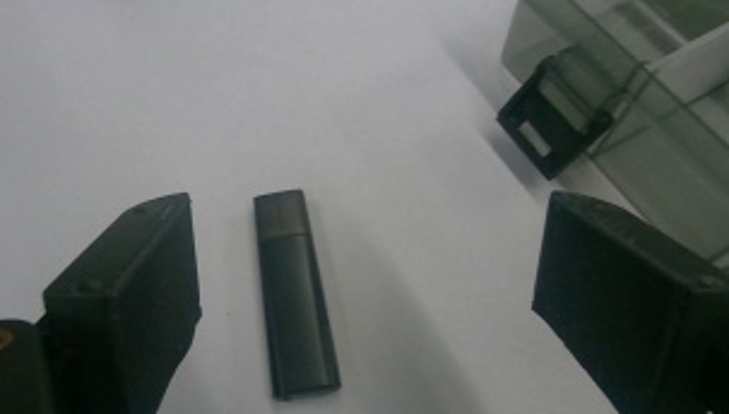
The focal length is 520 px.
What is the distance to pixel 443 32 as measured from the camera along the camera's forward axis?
201mm

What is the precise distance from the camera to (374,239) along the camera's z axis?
16.1cm

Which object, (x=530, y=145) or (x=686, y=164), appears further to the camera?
(x=530, y=145)

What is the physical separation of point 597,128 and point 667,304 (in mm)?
87

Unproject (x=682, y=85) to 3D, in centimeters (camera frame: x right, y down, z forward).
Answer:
(9.5, -3.6, 16.5)

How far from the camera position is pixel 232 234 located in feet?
0.528

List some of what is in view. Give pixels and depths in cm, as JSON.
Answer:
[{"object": "short black stick", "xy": [294, 294], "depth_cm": 14.5}]

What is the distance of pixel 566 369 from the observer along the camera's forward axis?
144 mm

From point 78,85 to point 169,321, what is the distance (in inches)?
5.51

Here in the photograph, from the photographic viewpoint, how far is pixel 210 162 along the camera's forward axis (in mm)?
173

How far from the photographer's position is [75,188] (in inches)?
6.59

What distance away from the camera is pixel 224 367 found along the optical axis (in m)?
0.143

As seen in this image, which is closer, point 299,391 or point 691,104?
point 299,391

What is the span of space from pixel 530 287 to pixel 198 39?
147mm

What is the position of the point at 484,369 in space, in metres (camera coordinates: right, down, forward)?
(0.033, 0.045, 0.144)

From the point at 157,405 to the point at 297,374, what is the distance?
6.0 centimetres

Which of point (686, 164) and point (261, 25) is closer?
point (686, 164)

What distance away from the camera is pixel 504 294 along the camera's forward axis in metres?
0.154
